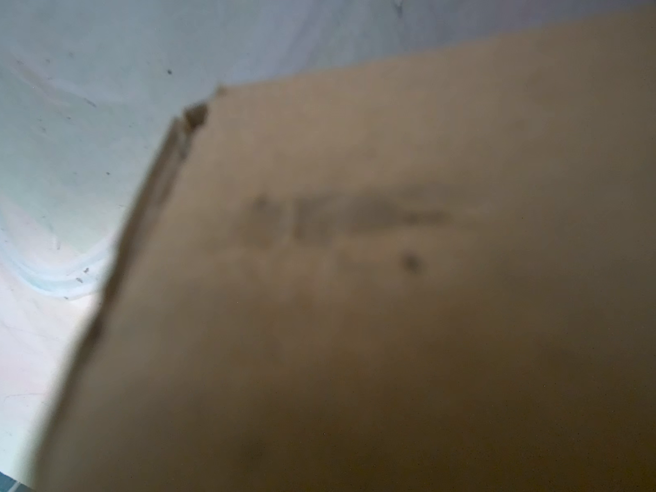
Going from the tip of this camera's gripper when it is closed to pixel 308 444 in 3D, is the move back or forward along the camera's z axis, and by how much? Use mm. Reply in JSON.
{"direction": "back", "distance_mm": 40}

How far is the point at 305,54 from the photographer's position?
0.085 metres

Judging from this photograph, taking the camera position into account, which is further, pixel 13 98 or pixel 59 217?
pixel 59 217

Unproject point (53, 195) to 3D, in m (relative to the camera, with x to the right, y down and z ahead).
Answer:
(-0.119, -0.021, 0.107)

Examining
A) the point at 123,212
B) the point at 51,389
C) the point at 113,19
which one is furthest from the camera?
the point at 51,389

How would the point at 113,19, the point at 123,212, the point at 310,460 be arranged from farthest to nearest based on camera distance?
the point at 123,212 > the point at 113,19 > the point at 310,460

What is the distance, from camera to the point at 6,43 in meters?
0.084

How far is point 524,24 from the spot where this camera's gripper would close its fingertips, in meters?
0.127

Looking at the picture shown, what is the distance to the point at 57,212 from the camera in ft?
0.361

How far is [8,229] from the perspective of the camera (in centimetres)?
11.5

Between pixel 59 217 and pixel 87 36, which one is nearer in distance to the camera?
pixel 87 36

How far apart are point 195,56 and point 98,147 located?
5.1 centimetres

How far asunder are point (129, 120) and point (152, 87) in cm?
1.5

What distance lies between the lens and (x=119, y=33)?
83mm

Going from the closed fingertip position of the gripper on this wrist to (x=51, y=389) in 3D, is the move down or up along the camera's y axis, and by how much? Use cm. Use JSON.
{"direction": "down", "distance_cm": 4.0}

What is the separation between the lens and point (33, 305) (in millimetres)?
136

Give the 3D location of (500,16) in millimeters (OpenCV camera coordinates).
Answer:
(43, -55, 82)

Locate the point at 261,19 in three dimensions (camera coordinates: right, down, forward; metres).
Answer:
(-0.020, -0.060, 0.082)

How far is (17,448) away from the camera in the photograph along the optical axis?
22.5 centimetres

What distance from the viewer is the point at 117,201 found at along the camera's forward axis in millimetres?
107

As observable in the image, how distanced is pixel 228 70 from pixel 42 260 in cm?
13.1

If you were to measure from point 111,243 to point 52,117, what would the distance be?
49 millimetres

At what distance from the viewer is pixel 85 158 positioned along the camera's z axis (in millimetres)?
99

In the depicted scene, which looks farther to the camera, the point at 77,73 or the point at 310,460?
the point at 77,73

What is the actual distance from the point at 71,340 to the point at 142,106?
0.481ft

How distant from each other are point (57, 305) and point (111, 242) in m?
0.064

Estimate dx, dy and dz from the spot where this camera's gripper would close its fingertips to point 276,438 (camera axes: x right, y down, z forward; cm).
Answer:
(0.3, -2.4, -3.9)
